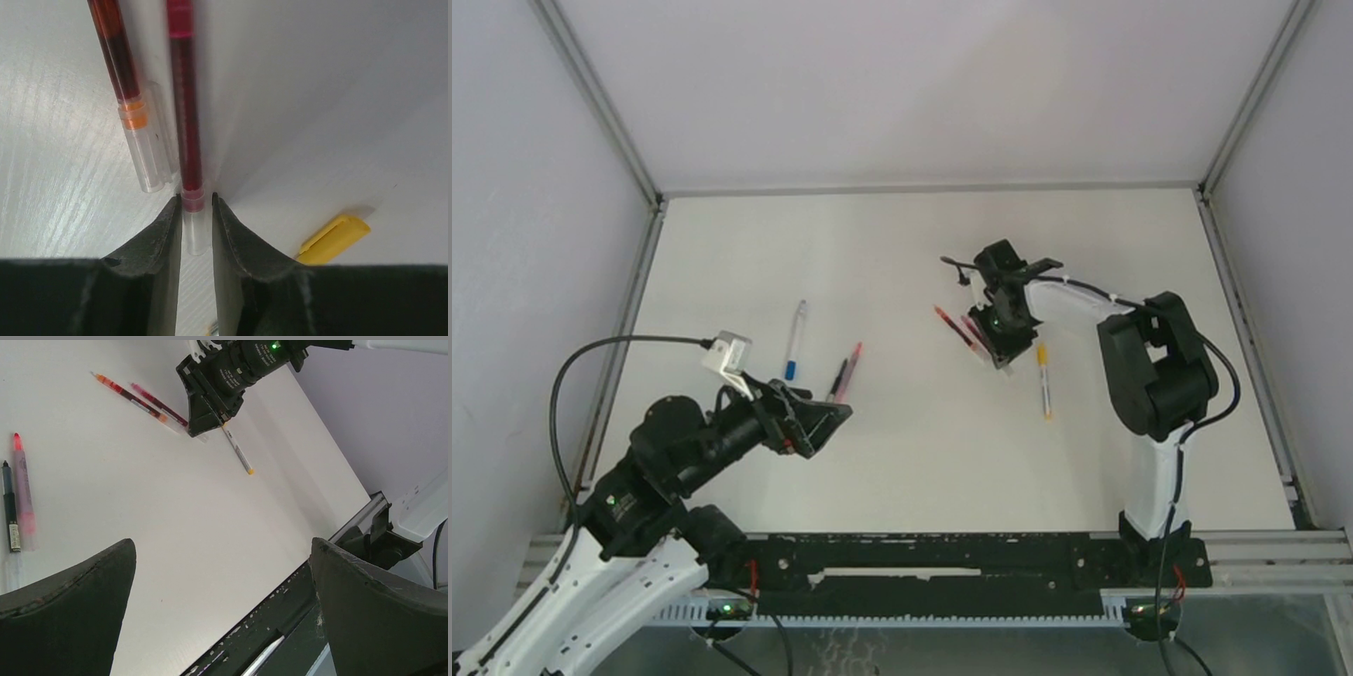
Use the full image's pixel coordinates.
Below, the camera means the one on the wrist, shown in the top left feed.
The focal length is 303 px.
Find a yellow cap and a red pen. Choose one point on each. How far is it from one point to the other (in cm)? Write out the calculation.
Yellow cap: at (333, 238), depth ≈ 15.8 cm
Red pen: at (115, 49), depth ≈ 10.5 cm
Offset across the image ≈ 12.7 cm
Depth offset = 15.8 - 10.5 = 5.3 cm
Total distance = √(offset across the image² + depth offset²) = √(12.7² + 5.3²) = 13.8 cm
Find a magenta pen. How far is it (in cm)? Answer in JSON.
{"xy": [185, 105], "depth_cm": 11.7}
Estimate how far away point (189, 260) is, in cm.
17.9
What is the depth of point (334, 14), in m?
0.104
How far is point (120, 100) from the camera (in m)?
0.117
